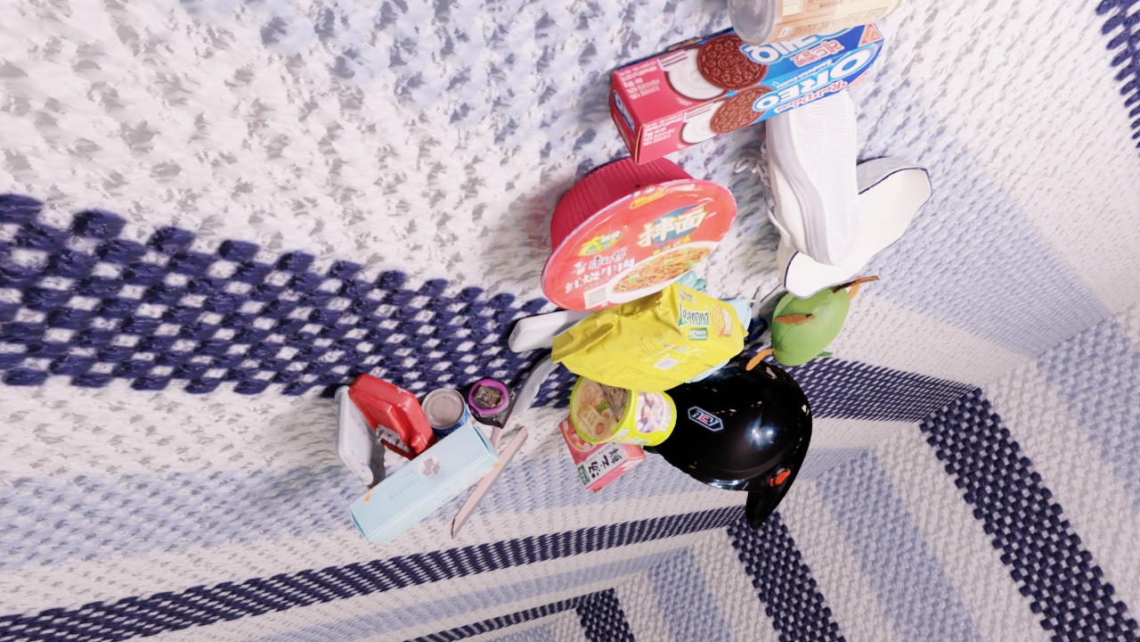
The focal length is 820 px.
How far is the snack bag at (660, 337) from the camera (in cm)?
97.0
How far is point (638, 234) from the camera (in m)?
0.728
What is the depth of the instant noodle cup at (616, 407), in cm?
112.7
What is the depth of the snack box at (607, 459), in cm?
124.7
